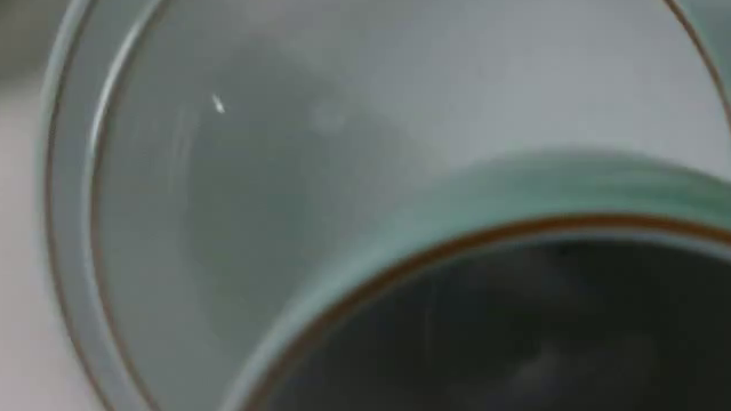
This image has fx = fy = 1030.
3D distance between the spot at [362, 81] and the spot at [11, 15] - 4 in
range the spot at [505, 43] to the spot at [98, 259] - 4 in
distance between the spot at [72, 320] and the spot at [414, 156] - 4 in
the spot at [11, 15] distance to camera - 11 in
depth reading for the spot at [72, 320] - 10 in
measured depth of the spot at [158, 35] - 10 in
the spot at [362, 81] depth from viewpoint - 10 in
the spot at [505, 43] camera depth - 10 in
